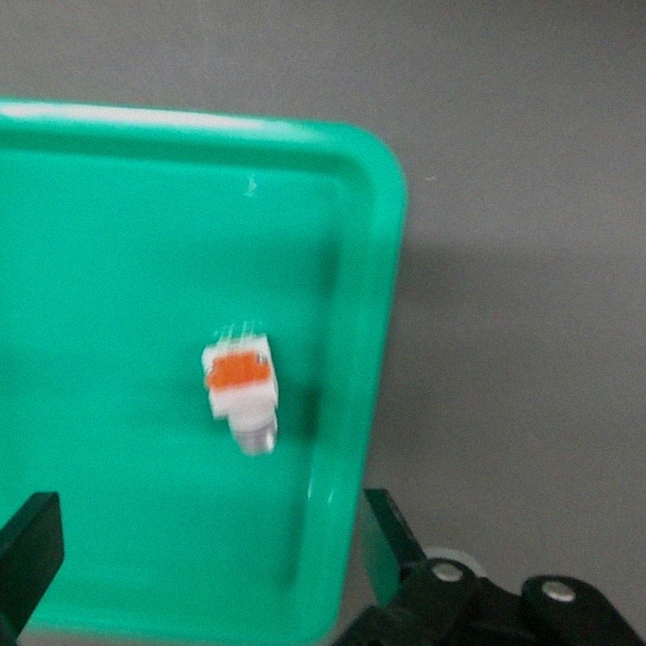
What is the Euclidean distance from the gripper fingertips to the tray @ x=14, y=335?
8.2 inches.

